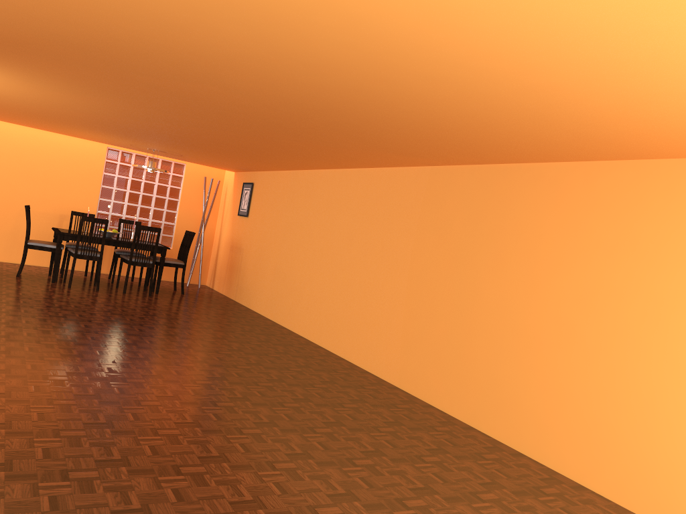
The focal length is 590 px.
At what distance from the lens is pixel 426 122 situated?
10.1 ft

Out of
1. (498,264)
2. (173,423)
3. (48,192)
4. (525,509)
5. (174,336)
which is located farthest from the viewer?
(48,192)

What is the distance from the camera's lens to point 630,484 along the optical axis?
2.87 m

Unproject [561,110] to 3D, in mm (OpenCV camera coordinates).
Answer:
(887, -596, 2417)

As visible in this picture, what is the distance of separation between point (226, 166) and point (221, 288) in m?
1.72

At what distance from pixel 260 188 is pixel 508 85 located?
561cm

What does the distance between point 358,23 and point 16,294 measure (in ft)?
16.2

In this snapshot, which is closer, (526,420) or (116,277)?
(526,420)

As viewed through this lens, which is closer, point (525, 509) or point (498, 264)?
point (525, 509)

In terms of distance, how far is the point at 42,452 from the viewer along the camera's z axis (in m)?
2.36

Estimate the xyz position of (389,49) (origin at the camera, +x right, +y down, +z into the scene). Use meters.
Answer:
(0.16, -0.71, 2.03)

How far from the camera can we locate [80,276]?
24.8 feet

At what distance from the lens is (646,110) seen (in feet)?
7.28

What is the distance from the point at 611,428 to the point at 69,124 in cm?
563

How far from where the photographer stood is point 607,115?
7.76 feet

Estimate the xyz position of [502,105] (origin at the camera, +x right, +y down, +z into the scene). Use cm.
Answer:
(67, -64, 249)

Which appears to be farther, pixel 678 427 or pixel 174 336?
pixel 174 336

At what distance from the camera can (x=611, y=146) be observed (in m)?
2.89

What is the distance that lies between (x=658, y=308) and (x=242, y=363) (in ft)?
9.21

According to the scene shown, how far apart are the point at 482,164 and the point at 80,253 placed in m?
4.59

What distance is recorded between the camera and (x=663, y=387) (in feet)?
9.17

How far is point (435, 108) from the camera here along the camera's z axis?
9.02ft

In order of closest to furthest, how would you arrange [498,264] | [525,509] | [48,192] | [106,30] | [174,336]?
[106,30], [525,509], [498,264], [174,336], [48,192]
